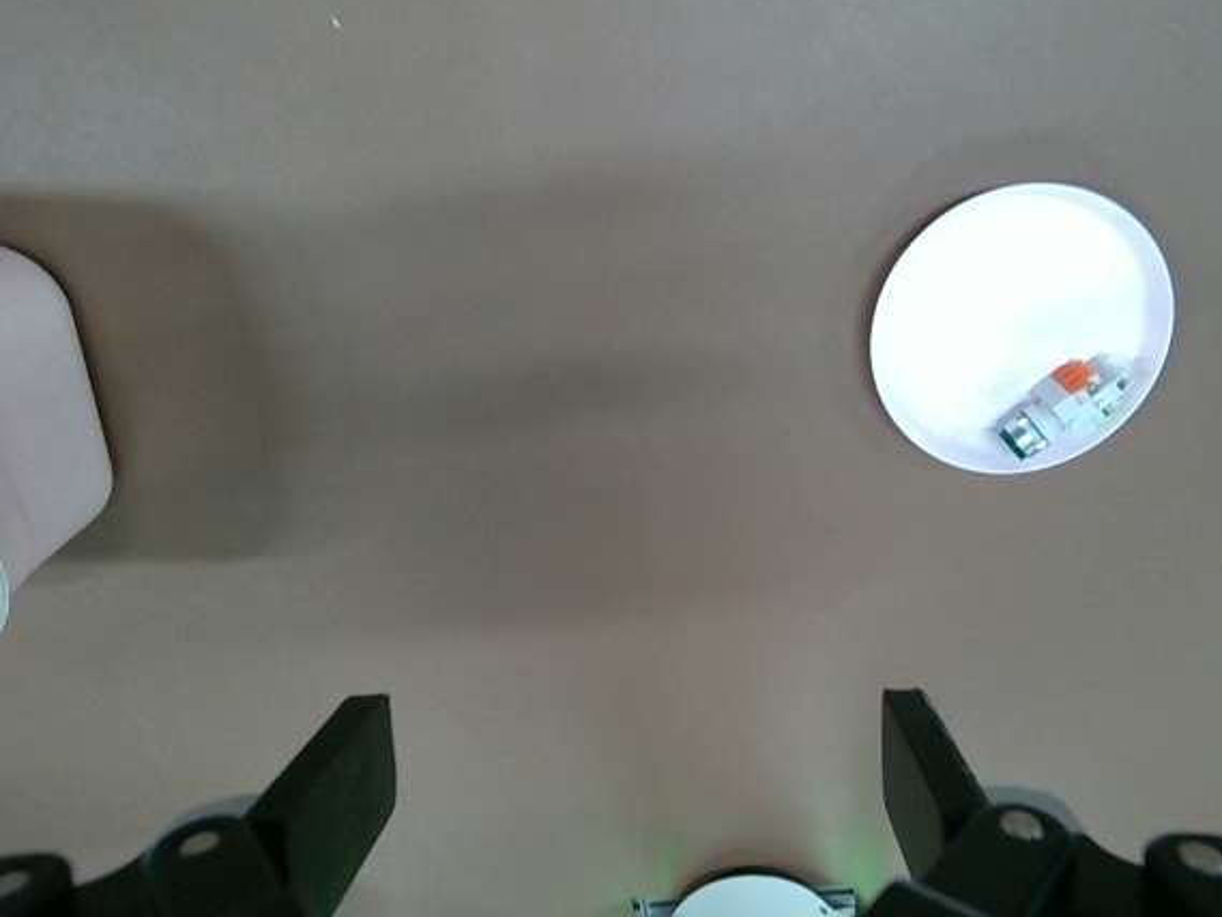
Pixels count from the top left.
Could a parallel gripper set to 40 centimetres close around the white plate at column 1034, row 278? Write 1 for yes and 0 for no.
1
